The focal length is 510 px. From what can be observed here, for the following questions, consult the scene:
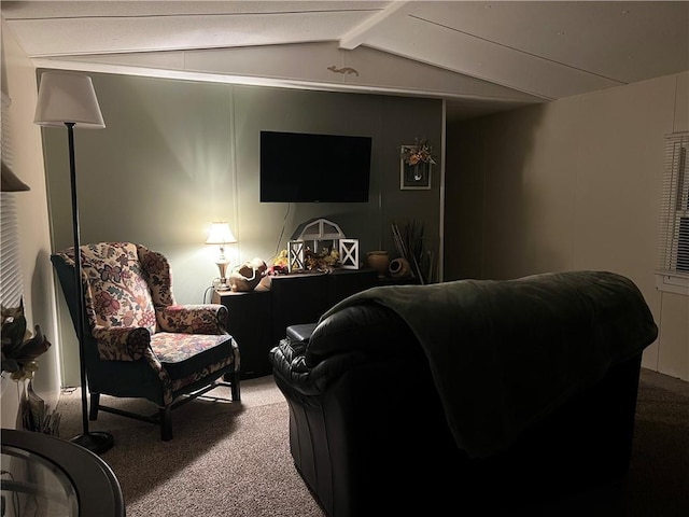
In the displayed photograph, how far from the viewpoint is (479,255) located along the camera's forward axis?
19.8 feet

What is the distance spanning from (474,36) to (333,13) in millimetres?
1100

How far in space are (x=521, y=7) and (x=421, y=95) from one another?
1.60 metres

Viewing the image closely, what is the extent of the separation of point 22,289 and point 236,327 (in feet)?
5.29

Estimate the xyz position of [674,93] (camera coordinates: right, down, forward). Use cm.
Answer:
(250, -125, 388)

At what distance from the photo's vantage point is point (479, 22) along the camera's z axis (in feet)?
11.4

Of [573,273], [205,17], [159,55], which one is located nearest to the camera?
[573,273]

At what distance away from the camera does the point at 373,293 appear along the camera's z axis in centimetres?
189

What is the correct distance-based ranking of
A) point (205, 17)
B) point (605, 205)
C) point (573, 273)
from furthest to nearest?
point (605, 205), point (205, 17), point (573, 273)

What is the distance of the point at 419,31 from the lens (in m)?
3.79

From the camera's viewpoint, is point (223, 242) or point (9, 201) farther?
point (223, 242)

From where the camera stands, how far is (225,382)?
147 inches

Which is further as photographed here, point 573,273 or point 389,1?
point 389,1

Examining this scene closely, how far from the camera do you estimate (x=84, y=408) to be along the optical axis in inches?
110

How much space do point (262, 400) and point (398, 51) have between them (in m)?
2.98

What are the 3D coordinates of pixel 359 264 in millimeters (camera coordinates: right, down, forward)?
(128, 52, 4512)

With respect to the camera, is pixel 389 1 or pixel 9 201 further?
pixel 389 1

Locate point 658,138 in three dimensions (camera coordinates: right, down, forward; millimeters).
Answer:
(2454, -939, 4000)

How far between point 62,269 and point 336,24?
242cm

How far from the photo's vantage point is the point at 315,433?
2.18 meters

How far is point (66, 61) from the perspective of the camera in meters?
3.42

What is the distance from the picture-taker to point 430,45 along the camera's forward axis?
4043 mm

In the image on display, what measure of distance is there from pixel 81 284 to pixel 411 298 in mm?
2005
